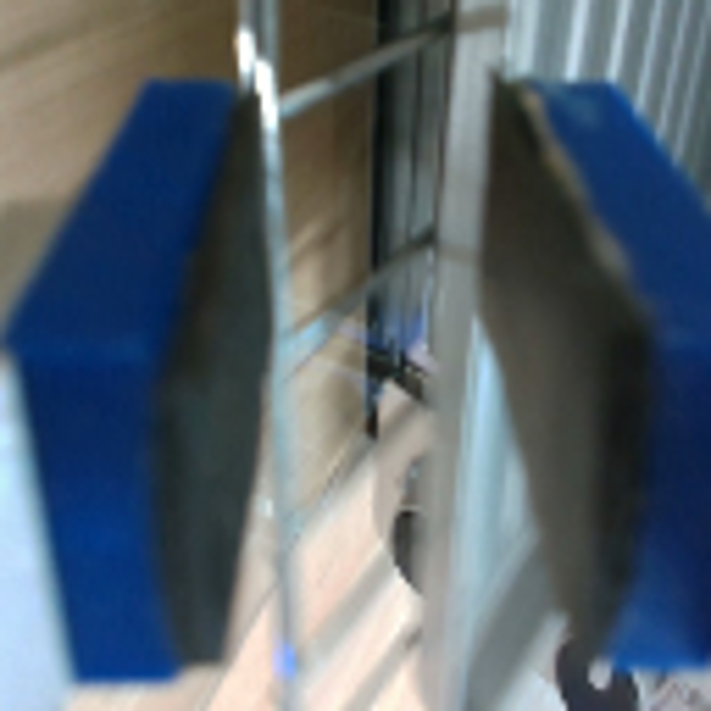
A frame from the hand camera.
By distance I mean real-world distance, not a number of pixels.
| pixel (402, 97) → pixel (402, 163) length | 1.7cm. |
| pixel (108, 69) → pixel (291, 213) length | 7.8cm. |
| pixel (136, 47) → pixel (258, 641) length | 18.4cm. |
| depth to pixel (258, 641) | 27.0cm. |
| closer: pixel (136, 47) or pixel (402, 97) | Pixel (136, 47). |
